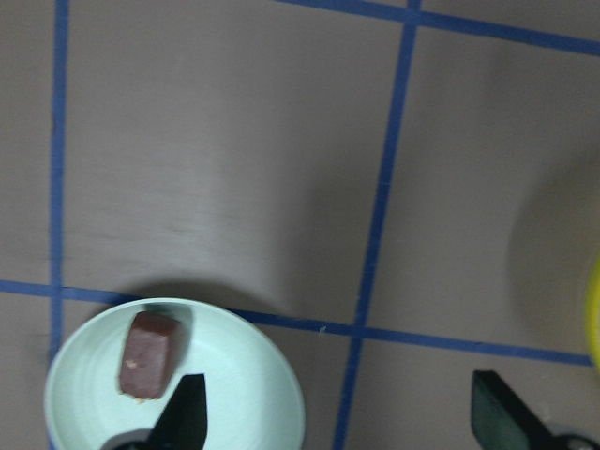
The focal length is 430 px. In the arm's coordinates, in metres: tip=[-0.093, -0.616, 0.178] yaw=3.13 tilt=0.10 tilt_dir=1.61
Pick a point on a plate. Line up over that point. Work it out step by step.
Plate: at (255, 403)
Going straight down, the gripper lands at: (317, 254)
Gap right in the picture ~ -0.051 m
Gap up in the picture ~ -0.125 m
Picture right, in the arm's axes = (cos(yaw), sin(yaw)) = (cos(3.13), sin(3.13)) = (-1.000, 0.012)
Picture up, in the arm's axes = (-sin(yaw), cos(yaw)) = (-0.012, -1.000)
Move = gap right * picture right + gap up * picture up = -0.051 * (-1.000, 0.012) + (-0.125) * (-0.012, -1.000) = (0.052, 0.124) m
Goal = tip + move = (-0.093, -0.616) + (0.052, 0.124) = (-0.041, -0.492) m
Length of the move = sqrt(0.052**2 + 0.124**2) = 0.134 m
Lined up before the move (within 0.02 m)? 0.134 >= 0.02, so no
